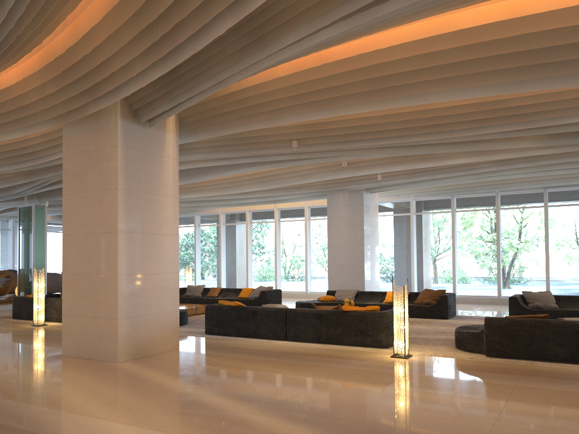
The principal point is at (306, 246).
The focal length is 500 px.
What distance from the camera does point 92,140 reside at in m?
7.52

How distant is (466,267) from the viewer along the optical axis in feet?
53.7

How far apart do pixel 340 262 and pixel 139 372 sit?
9.75 m

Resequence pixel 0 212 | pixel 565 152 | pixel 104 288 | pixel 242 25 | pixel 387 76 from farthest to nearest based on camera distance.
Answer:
pixel 0 212
pixel 565 152
pixel 104 288
pixel 387 76
pixel 242 25

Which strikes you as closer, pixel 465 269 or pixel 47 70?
pixel 47 70

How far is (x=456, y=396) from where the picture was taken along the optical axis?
17.0 ft

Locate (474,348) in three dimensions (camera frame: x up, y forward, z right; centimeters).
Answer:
(-153, 747, 250)

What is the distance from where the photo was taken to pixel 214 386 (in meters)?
5.73

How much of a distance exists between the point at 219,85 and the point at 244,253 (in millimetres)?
14884

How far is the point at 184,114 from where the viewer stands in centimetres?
826

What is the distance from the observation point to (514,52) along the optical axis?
586 centimetres

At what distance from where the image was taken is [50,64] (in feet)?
21.4

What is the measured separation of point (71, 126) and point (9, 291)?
44.1 ft

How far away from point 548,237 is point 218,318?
10580 mm

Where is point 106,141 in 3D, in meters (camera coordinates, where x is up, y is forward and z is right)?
(1.53, 7.37, -2.95)

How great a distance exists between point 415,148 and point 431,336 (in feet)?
11.7

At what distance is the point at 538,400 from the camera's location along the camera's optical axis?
5.04m

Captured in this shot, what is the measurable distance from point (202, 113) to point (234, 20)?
386 cm

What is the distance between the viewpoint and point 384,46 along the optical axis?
19.3 feet

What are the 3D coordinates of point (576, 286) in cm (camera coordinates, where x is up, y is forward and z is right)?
(-121, 1482, 797)

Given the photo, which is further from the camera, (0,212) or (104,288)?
(0,212)

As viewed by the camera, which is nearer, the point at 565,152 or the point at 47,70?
the point at 47,70

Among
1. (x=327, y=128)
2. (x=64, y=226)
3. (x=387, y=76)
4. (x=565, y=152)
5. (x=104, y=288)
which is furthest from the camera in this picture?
(x=565, y=152)
